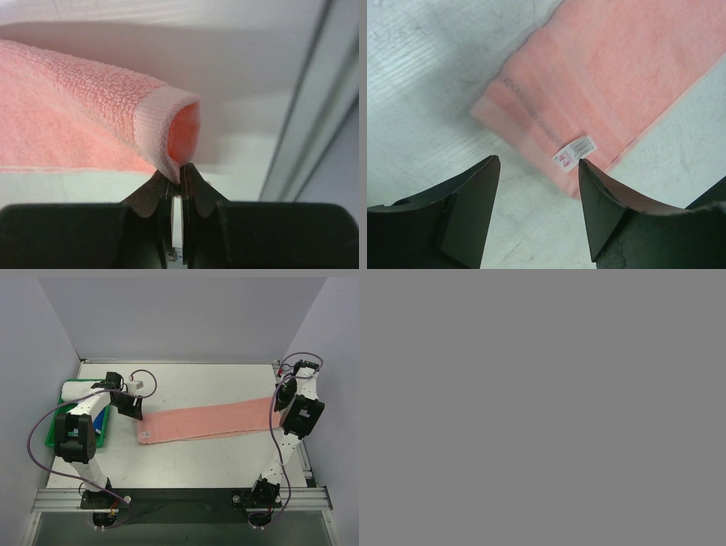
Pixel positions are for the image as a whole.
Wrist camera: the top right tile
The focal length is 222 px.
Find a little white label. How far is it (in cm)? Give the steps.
Position in the image: (574, 152)
Opposite edges: (559, 165), (590, 138)
Apparent size = √((590 − 559)² + (165 − 138)²) = 41 px
True size ≈ 4.4 cm
Distance = focal length × true size / apparent size = 222 × 4.4 / 41 = 23.8 cm
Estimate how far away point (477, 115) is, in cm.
18.8
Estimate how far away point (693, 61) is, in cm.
25.0
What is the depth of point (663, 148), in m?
0.290
